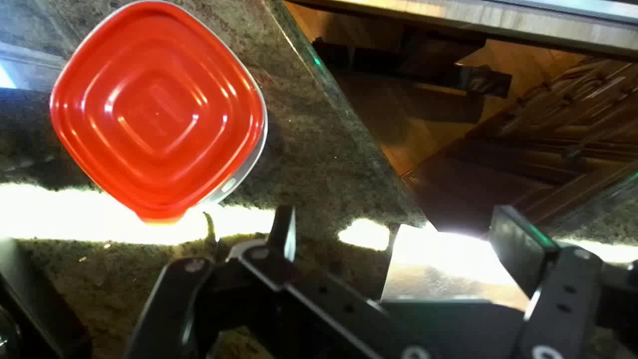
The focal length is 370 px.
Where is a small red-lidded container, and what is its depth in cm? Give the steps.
Location: (156, 109)
Edges: (85, 38), (234, 188)
Apparent span = √((234 − 85)² + (188 − 38)²) = 211 px
Actual span ≈ 16.8 cm
Distance = focal length × actual span ÷ apparent span = 370 × 16.8 ÷ 211 = 29.5 cm
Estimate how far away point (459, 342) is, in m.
0.082
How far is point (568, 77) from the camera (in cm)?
99.6
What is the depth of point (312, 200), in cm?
39.7
